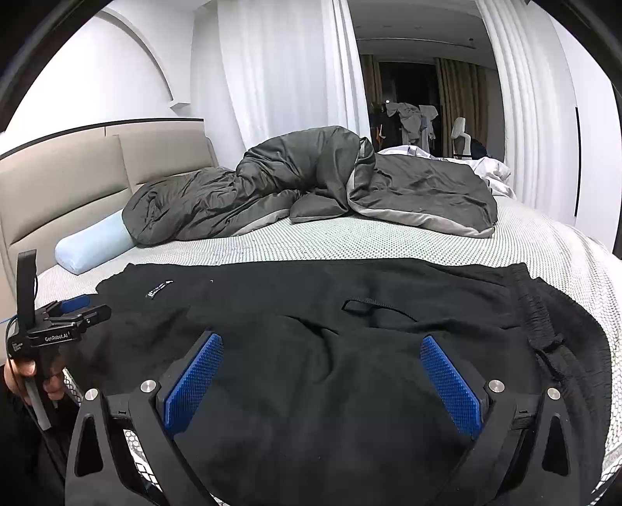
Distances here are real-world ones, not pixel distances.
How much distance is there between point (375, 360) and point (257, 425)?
10.1 cm

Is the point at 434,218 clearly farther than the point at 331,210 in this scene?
No

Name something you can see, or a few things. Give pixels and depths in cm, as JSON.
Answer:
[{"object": "pants", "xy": [350, 311], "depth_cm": 29.1}, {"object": "label", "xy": [157, 289], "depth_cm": 38.6}]

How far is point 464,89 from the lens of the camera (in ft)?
9.16

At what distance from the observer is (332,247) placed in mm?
541

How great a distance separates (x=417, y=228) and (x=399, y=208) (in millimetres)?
88

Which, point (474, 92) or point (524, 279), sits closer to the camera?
point (524, 279)

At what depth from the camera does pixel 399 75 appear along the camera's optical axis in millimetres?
3020

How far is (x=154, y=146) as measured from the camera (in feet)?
4.21

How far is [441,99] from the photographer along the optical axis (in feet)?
9.99

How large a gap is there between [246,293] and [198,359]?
0.29 metres

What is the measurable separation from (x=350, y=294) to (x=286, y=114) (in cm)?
198.2

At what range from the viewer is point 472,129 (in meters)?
3.08

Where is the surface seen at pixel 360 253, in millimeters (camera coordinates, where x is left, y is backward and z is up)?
(-83, -487, 25)

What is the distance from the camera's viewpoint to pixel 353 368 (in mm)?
167

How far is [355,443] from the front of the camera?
0.12 m

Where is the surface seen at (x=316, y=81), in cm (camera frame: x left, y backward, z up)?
(3.7, -156.5, 153.7)
